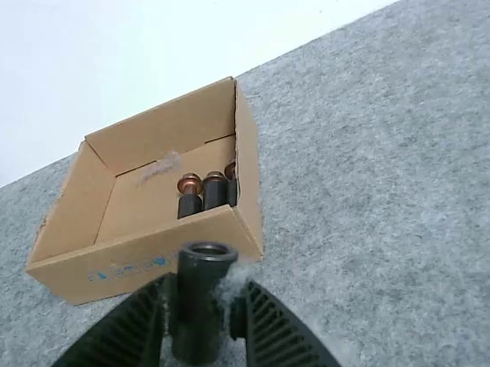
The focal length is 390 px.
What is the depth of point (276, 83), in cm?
37.4
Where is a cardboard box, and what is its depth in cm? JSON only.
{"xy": [121, 224], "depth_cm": 33.1}
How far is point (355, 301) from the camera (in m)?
0.195
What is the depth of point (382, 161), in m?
0.248
